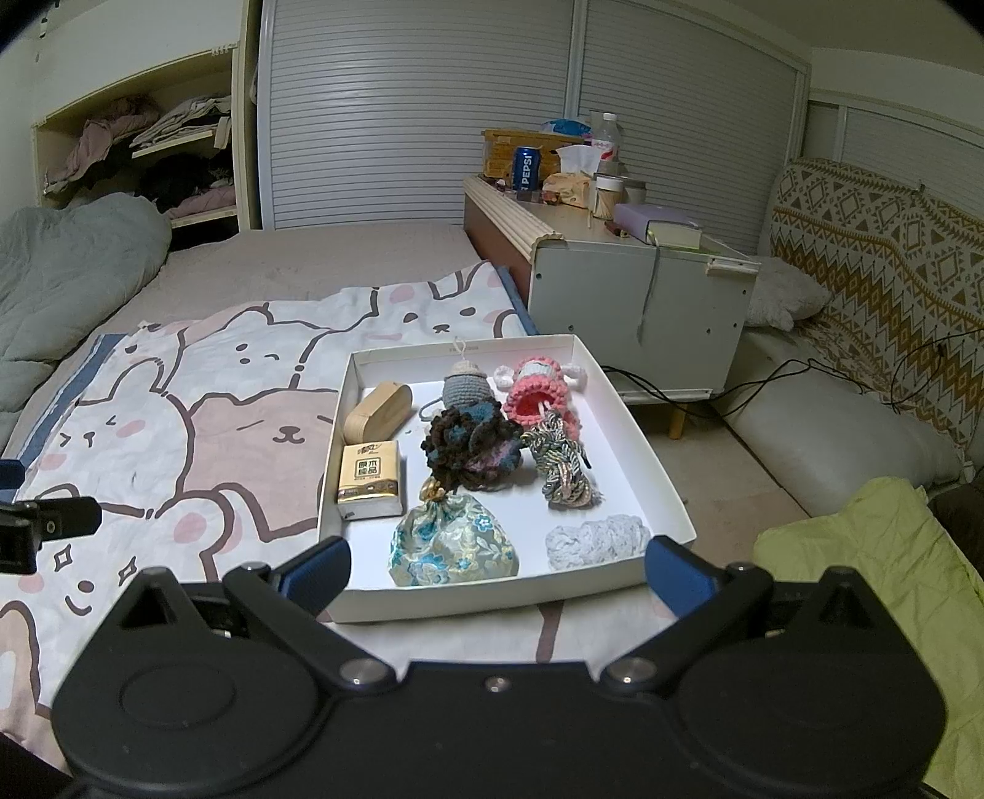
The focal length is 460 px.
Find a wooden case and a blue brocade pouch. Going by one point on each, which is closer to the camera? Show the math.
Wooden case: pixel (377, 410), depth ~ 42.3 cm
Blue brocade pouch: pixel (452, 543), depth ~ 32.1 cm
Comparison: 32.1 < 42.3
Closer to the camera: blue brocade pouch
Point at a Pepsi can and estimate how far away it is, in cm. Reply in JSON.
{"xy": [526, 172], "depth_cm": 91.4}
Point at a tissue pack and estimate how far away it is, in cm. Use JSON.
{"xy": [370, 472], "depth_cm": 37.9}
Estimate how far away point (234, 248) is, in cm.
101.7
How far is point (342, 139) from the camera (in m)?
1.063
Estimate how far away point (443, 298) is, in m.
0.717
